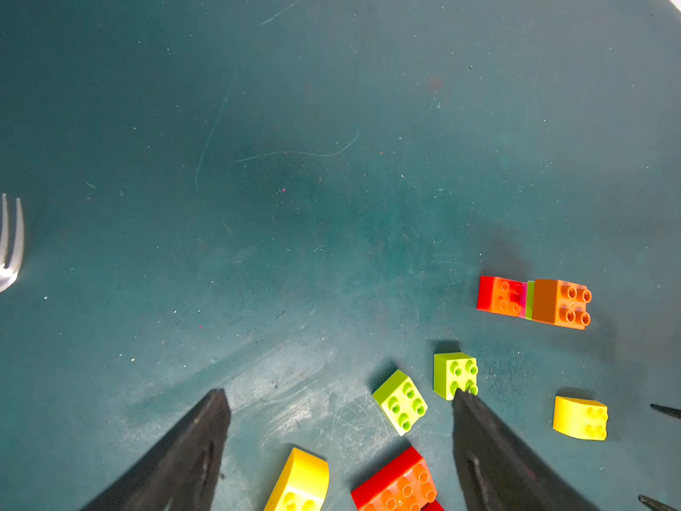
Question: From where this photo was taken, how far away is the spot at pixel x=310, y=208 (mm)?
Answer: ~233 mm.

Question: From where this photo was taken, how far away is the spot at pixel x=613, y=60 (mm)?
Answer: ~347 mm.

Question: From where this photo was taken, how far away is the spot at pixel x=223, y=144 (mm)?
Answer: ~216 mm.

Question: From where this photo was taken, how far away is the spot at pixel x=92, y=48 (mm)?
Answer: ~194 mm.

Question: From where this photo was taken, how far away is the spot at pixel x=78, y=444 (mm)?
Answer: ~186 mm.

Question: From where this photo was taken, how far away is the spot at pixel x=268, y=211 (mm)?
Answer: ~224 mm.

Question: The spot at pixel x=347, y=422 is how far from the camera (mm)?
Answer: ~237 mm.

